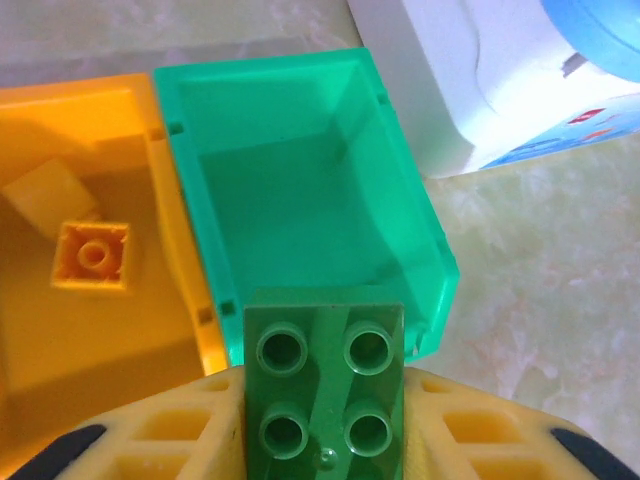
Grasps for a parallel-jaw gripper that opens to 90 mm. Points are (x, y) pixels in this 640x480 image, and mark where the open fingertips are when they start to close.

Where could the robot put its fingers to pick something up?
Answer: [[98, 316], [117, 220]]

